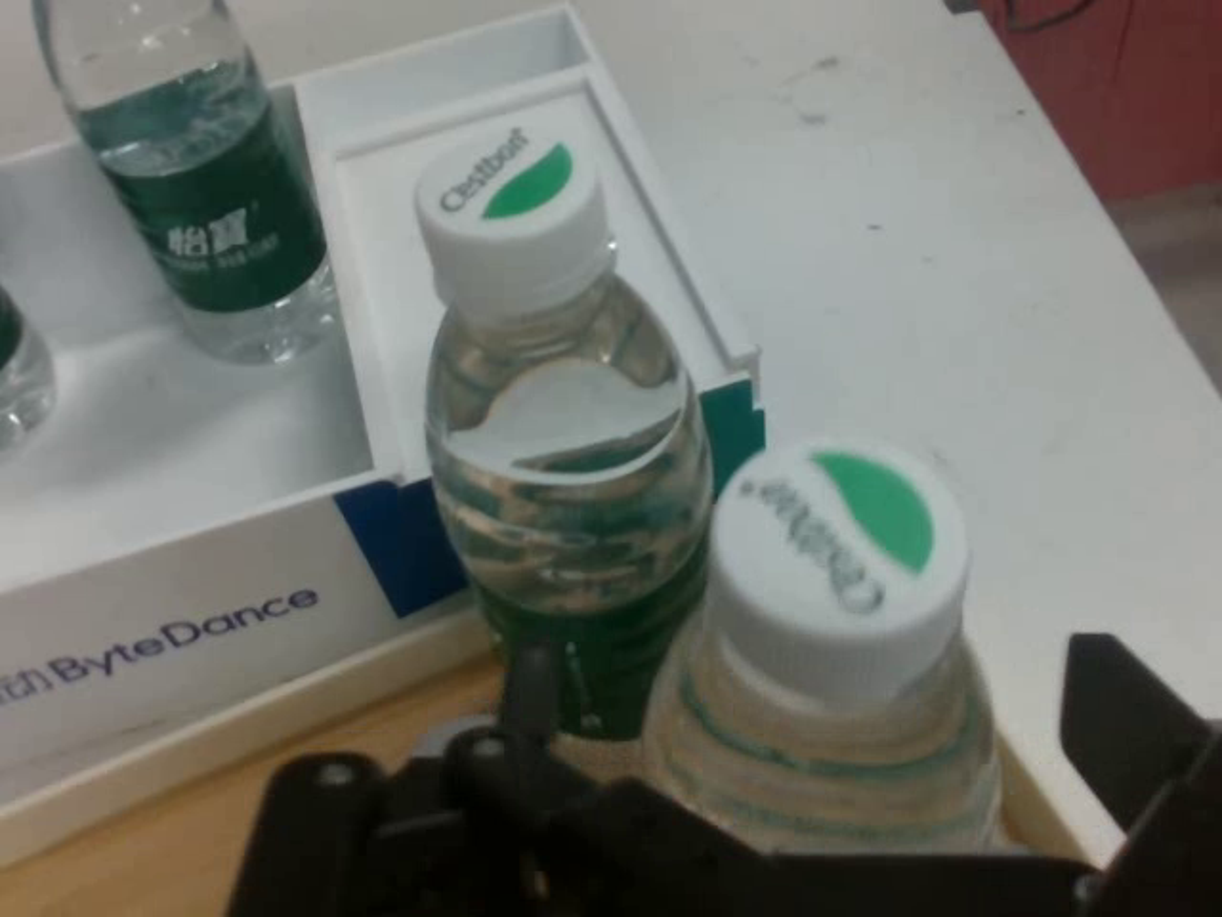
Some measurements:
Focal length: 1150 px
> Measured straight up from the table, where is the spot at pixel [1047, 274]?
About 0.0 centimetres.
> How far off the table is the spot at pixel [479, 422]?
About 14.6 centimetres.
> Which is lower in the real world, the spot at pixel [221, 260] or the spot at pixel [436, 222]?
The spot at pixel [221, 260].
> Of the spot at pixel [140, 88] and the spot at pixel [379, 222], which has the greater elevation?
The spot at pixel [140, 88].
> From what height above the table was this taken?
About 31.1 centimetres.
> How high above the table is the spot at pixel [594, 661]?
About 7.3 centimetres.
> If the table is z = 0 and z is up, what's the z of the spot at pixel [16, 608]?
About 7.1 centimetres.
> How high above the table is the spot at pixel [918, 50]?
About 0.0 centimetres.
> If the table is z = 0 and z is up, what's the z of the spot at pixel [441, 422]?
About 14.0 centimetres.
